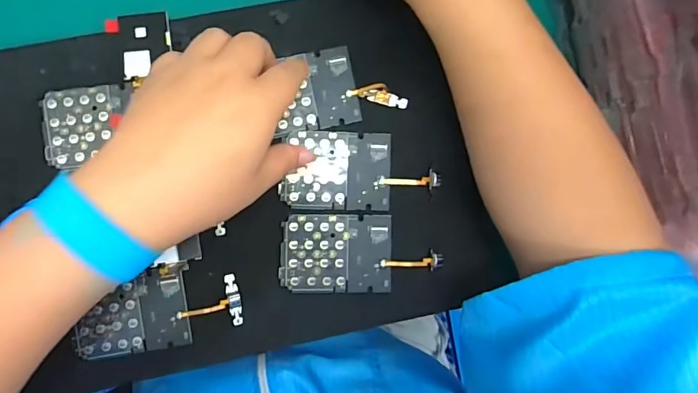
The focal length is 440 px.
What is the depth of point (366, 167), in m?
0.316
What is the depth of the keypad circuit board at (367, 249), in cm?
31.7
